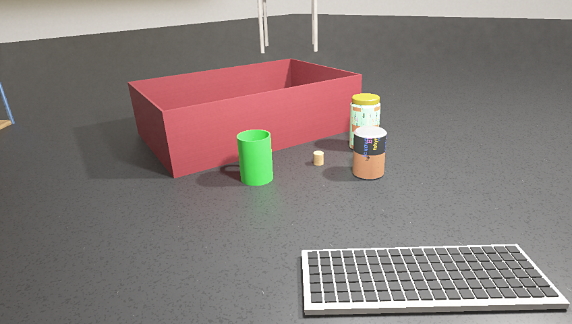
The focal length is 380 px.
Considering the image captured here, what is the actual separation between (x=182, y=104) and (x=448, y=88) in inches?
43.58

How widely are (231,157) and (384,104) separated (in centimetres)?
71.2

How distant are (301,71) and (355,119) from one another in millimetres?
480

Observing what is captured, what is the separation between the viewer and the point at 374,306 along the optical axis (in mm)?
520

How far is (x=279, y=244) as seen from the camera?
67.8 centimetres

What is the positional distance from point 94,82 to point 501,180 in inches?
77.81

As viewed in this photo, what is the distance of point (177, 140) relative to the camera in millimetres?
907

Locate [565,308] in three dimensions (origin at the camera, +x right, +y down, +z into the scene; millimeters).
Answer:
(381, 200, 518)

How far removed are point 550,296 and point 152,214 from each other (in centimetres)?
69.6

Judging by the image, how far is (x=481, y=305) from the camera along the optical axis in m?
0.52

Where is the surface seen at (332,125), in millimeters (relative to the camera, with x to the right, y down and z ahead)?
(142, -111, 1150)

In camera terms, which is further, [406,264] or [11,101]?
[11,101]

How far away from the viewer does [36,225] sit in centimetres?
76.7

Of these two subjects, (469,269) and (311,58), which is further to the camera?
(311,58)

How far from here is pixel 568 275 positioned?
0.58 m

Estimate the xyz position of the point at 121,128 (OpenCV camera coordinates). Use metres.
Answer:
(-0.565, -0.114, 1.303)

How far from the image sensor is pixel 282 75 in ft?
4.78

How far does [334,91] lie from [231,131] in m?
0.34

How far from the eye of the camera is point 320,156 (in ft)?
3.14

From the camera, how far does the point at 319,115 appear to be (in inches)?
43.72

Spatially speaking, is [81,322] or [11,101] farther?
[11,101]

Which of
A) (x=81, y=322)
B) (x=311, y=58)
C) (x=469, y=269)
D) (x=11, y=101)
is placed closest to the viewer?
(x=81, y=322)

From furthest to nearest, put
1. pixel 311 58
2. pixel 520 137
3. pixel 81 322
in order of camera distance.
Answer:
pixel 311 58 → pixel 520 137 → pixel 81 322
